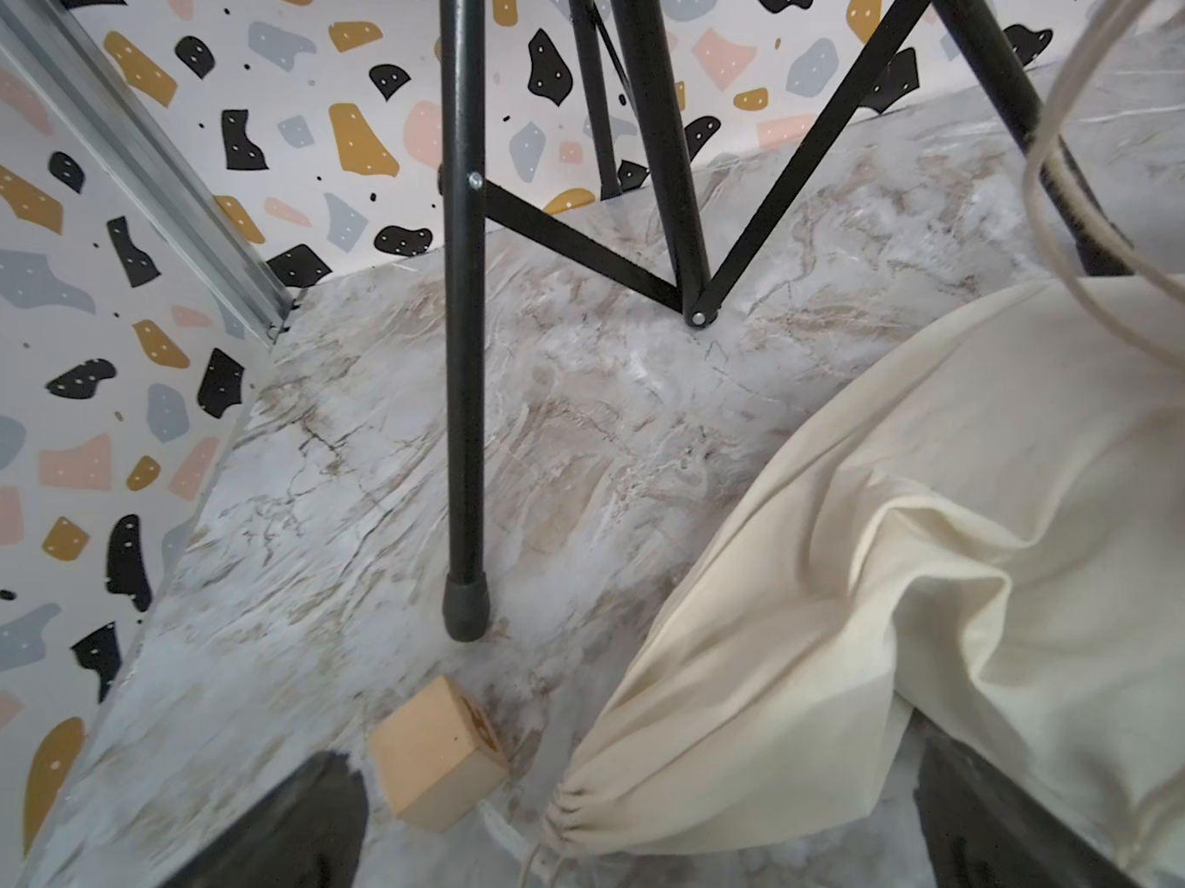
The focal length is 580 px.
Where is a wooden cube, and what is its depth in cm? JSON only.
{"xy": [436, 764], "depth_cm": 17.5}
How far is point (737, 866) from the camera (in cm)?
16.6
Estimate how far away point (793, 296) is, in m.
0.311
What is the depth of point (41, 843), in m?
0.224
